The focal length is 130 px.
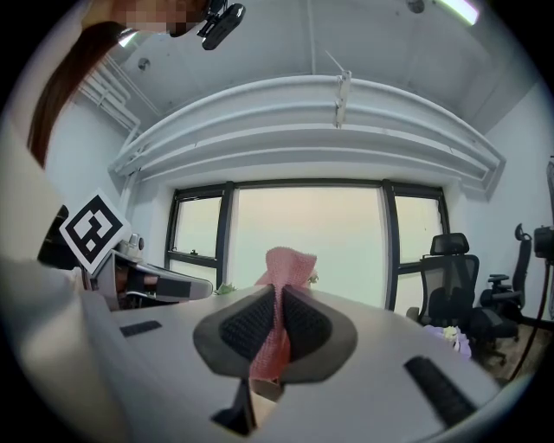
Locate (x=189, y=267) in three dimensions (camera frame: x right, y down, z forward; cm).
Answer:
(-108.9, 55.8, 136.6)

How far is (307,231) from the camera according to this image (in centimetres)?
124.5

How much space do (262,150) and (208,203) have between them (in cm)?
94.0

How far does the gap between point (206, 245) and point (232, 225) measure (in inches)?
16.35

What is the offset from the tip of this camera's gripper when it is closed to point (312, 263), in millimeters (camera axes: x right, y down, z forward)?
(38, -15, 9)

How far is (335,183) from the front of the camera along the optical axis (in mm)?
1229

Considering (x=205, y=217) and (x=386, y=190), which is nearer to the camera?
(x=386, y=190)

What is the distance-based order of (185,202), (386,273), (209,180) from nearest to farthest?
(386,273)
(209,180)
(185,202)

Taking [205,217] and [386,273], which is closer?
[386,273]

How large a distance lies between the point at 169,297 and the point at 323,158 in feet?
3.84

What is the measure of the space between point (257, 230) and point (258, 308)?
1.29 m

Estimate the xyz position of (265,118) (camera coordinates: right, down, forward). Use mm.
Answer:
(-96, -752, 805)

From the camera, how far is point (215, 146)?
3.739 ft

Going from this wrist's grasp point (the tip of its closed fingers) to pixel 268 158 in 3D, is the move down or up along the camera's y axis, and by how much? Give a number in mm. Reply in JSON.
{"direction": "up", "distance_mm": 603}

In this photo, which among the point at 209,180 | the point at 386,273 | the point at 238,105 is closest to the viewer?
the point at 238,105

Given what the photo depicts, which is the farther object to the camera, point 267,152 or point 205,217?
point 205,217

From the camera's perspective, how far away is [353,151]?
951 millimetres

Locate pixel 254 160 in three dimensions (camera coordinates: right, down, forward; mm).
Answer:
(-210, -549, 1089)

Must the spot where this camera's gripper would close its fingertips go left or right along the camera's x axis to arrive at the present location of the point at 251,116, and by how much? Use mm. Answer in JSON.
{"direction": "left", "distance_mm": 190}

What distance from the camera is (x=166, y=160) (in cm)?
126.2

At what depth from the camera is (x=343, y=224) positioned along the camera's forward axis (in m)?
1.19

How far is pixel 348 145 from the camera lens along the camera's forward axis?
3.173 ft

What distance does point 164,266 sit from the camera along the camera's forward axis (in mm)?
1384

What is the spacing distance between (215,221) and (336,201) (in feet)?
4.40

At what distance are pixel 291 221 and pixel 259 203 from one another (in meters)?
0.40

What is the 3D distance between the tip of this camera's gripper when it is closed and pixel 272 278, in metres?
0.005

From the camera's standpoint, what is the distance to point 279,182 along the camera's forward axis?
1336 mm
